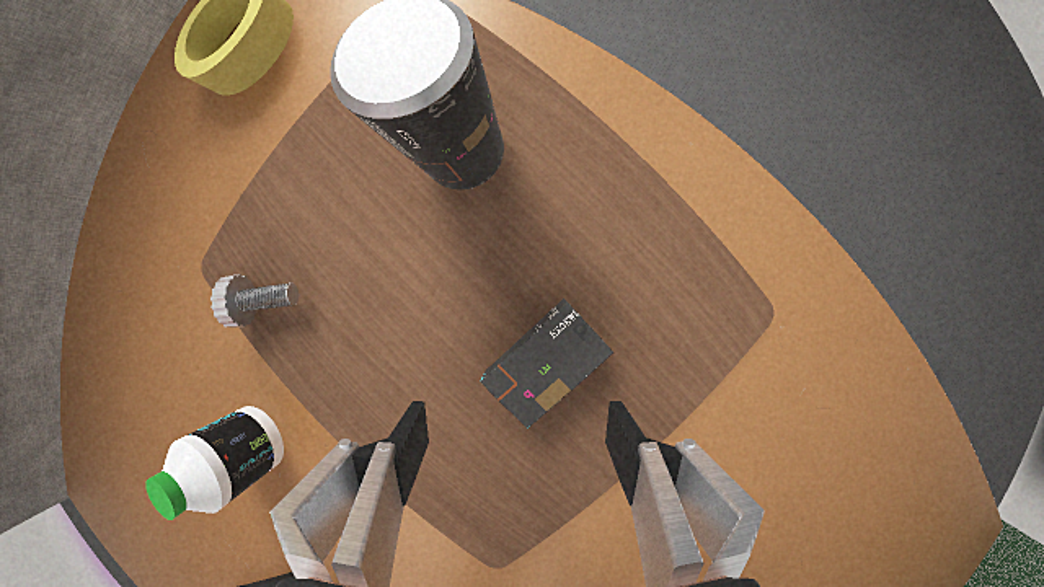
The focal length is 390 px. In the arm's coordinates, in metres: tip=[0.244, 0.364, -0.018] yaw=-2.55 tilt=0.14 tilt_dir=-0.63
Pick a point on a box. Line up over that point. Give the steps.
Box: at (545, 364)
Spot straight below the gripper: (522, 386)
Offset right in the picture: about 0.014 m
Offset up in the picture: about 0.014 m
Picture right, in the arm's axes = (cos(yaw), sin(yaw)) = (cos(-2.55), sin(-2.55)) = (-0.830, -0.558)
Picture up, in the arm's axes = (-sin(yaw), cos(yaw)) = (0.558, -0.830)
Move = offset right * picture right + offset up * picture up = 0.014 * (-0.830, -0.558) + 0.014 * (0.558, -0.830) = (-0.004, -0.019) m
Target = tip + move = (0.244, 0.364) + (-0.004, -0.019) = (0.240, 0.345) m
Length of the move = sqrt((-0.004)^2 + (-0.019)^2) = 0.019 m
Already lined up (within 0.02 m)? 0.019 < 0.02, so yes
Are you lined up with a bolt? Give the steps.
Bolt: at (240, 299)
Spot straight below the gripper: (522, 386)
Offset right in the picture: about -0.197 m
Offset up in the picture: about 0.049 m
Picture right, in the arm's axes = (cos(yaw), sin(yaw)) = (cos(-2.55), sin(-2.55)) = (-0.830, -0.558)
Picture up, in the arm's axes = (-sin(yaw), cos(yaw)) = (0.558, -0.830)
Move = offset right * picture right + offset up * picture up = -0.197 * (-0.830, -0.558) + 0.049 * (0.558, -0.830) = (0.191, 0.069) m
Target = tip + move = (0.244, 0.364) + (0.191, 0.069) = (0.435, 0.433) m
Length of the move = sqrt(0.191^2 + 0.069^2) = 0.203 m
Lined up (within 0.02 m)? 0.203 >= 0.02, so no
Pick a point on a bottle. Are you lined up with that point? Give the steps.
Bottle: at (216, 463)
Spot straight below the gripper: (522, 386)
Offset right in the picture: about -0.201 m
Offset up in the picture: about -0.057 m
Picture right, in the arm's axes = (cos(yaw), sin(yaw)) = (cos(-2.55), sin(-2.55)) = (-0.830, -0.558)
Picture up, in the arm's axes = (-sin(yaw), cos(yaw)) = (0.558, -0.830)
Move = offset right * picture right + offset up * picture up = -0.201 * (-0.830, -0.558) + (-0.057) * (0.558, -0.830) = (0.135, 0.159) m
Target = tip + move = (0.244, 0.364) + (0.135, 0.159) = (0.379, 0.523) m
Length of the move = sqrt(0.135^2 + 0.159^2) = 0.209 m
Lined up (within 0.02 m)? 0.209 >= 0.02, so no
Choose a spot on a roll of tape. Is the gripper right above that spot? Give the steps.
Roll of tape: at (240, 51)
Spot straight below the gripper: (522, 386)
Offset right in the picture: about -0.214 m
Offset up in the picture: about 0.239 m
Picture right, in the arm's axes = (cos(yaw), sin(yaw)) = (cos(-2.55), sin(-2.55)) = (-0.830, -0.558)
Picture up, in the arm's axes = (-sin(yaw), cos(yaw)) = (0.558, -0.830)
Move = offset right * picture right + offset up * picture up = -0.214 * (-0.830, -0.558) + 0.239 * (0.558, -0.830) = (0.311, -0.079) m
Target = tip + move = (0.244, 0.364) + (0.311, -0.079) = (0.555, 0.285) m
Length of the move = sqrt(0.311^2 + (-0.079)^2) = 0.321 m
Lined up (within 0.02 m)? 0.321 >= 0.02, so no
